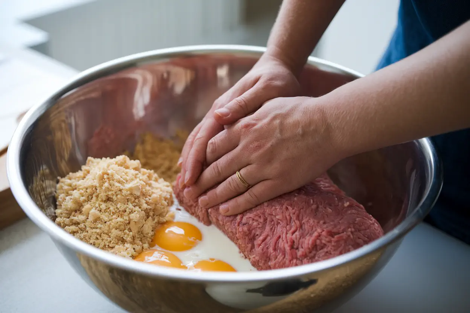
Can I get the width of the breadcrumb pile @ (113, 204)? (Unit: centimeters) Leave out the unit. 10.2
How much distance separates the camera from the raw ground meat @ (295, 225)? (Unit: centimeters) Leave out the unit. 57.6
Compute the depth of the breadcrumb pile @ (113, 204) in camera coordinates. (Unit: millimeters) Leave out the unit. 594
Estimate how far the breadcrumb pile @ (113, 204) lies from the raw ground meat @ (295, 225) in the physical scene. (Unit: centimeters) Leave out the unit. 16.3
